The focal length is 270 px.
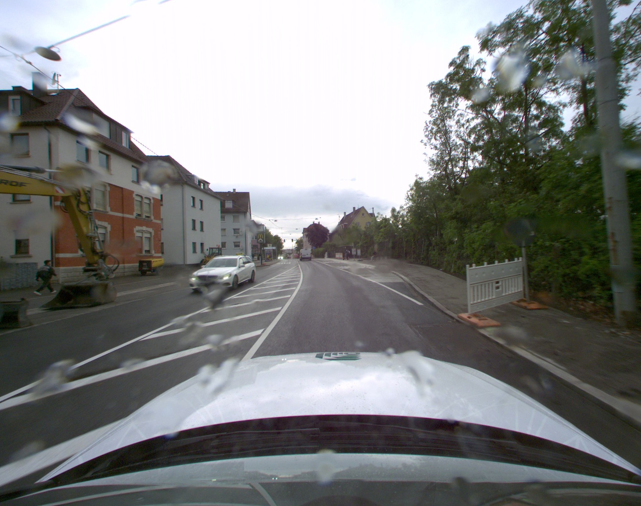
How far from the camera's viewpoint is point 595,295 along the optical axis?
16.8 feet

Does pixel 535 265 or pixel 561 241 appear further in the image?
pixel 561 241

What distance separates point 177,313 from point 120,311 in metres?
1.92

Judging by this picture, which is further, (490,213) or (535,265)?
(490,213)

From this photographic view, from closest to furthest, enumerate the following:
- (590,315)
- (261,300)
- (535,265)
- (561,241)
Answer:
(590,315) < (535,265) < (561,241) < (261,300)

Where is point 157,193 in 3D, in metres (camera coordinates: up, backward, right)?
(5.70, -27.19, -15.66)

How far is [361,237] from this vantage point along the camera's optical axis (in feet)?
173

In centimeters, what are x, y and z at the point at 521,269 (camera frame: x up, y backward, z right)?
(-40, -631, 483)

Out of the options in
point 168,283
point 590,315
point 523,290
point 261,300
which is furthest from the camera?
point 168,283

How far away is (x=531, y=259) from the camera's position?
7074 mm

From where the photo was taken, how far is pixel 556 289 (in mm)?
5981

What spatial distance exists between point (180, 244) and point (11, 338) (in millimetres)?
29068

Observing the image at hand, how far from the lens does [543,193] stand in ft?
22.6

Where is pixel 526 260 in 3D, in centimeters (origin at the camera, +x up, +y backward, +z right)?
(-19, -709, 556)

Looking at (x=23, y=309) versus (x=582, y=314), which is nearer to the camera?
(x=582, y=314)

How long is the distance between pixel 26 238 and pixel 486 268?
24.9 m

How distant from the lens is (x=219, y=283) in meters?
12.4

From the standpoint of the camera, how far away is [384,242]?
37062 mm

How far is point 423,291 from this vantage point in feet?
28.6

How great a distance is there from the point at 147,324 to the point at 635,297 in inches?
390

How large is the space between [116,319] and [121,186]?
20161mm

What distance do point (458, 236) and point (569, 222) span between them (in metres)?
7.41

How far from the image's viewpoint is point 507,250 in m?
8.17
